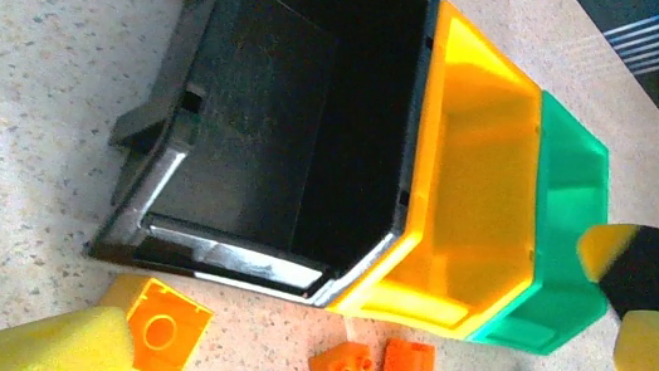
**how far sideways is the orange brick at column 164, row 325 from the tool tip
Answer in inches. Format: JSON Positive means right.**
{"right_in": -3.2}

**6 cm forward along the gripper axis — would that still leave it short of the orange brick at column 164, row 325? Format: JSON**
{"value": true}

